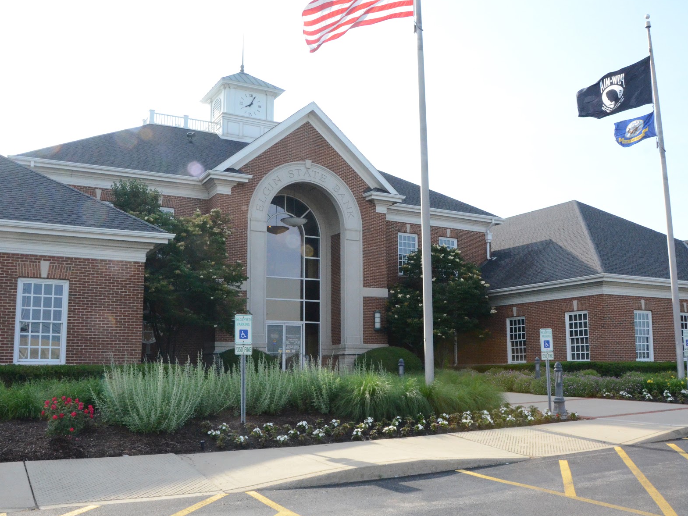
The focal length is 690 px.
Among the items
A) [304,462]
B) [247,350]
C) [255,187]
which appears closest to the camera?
[304,462]

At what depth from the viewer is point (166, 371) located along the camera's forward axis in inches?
570

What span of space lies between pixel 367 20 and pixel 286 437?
9.75 metres

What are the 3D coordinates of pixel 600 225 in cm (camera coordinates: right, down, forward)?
(1120, -144, 3040)

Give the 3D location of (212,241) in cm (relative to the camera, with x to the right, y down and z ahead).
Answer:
(-424, -54, 2221)

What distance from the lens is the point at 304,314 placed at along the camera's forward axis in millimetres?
27898

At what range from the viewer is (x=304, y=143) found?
2721 centimetres

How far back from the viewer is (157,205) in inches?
922

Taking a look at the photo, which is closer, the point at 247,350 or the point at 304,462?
the point at 304,462

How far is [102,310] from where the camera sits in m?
17.7

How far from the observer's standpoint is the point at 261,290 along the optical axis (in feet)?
83.3

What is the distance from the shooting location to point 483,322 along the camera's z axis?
1221 inches

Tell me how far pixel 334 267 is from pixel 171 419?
17.7 metres

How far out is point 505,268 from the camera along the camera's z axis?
102 ft

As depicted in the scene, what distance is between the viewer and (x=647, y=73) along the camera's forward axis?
66.6 ft

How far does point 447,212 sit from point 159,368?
71.3 feet

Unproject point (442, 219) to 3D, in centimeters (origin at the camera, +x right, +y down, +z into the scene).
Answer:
(452, -175, 3187)

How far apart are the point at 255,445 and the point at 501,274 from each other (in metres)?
21.8

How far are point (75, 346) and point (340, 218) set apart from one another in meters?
12.9

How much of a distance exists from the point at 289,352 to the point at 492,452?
17381 mm

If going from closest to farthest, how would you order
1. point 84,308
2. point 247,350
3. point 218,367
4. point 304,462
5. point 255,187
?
point 304,462, point 247,350, point 84,308, point 218,367, point 255,187

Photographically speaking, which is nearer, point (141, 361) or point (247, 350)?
point (247, 350)

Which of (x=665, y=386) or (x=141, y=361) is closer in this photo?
(x=665, y=386)
